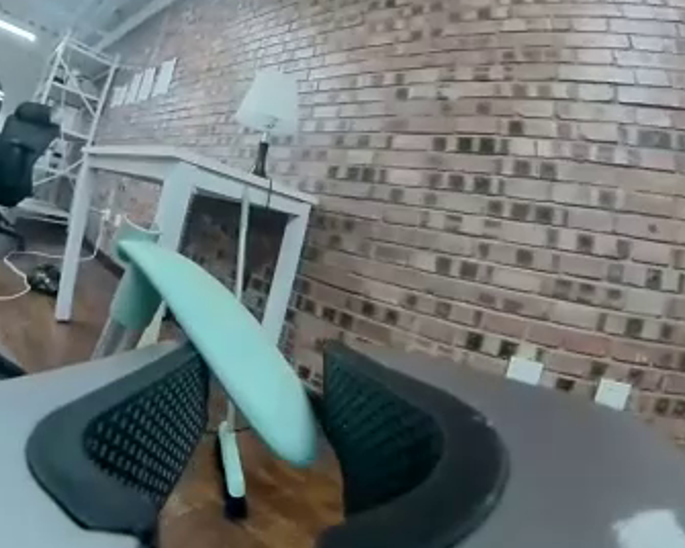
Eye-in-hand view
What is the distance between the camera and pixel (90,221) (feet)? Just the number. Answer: 6.7
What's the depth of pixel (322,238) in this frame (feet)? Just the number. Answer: 3.6
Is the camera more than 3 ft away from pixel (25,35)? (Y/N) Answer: Y.
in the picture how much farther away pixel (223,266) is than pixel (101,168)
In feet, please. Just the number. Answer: 1.6
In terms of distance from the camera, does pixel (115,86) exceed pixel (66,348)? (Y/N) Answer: Y.
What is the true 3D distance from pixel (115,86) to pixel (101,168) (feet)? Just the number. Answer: 7.4
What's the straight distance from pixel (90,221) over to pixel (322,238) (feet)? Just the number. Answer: 7.4
